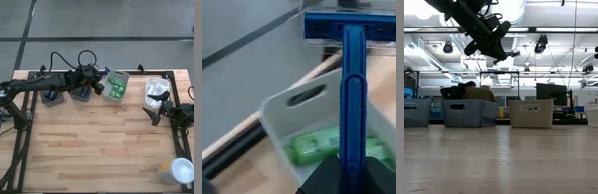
> Which sits closer to the camera, the point at column 230, row 49 or the dark blue thin-handled razor at pixel column 352, row 74, in this frame?
Of the dark blue thin-handled razor at pixel column 352, row 74 and the point at column 230, row 49, the one nearer the lens is the dark blue thin-handled razor at pixel column 352, row 74.
> is the point at column 367, row 135 behind the point at column 292, row 37 depth-wise
No.
> How distant is the dark blue thin-handled razor at pixel column 352, row 74 from the point at column 358, row 188?
A string stretched from the point at column 358, row 188 to the dark blue thin-handled razor at pixel column 352, row 74 would measure 0.04m.
> What is the direct line distance between the point at column 268, row 85 and the point at column 367, row 135?
The vector from the point at column 268, row 85 to the point at column 367, row 135 has a length of 1.35m.
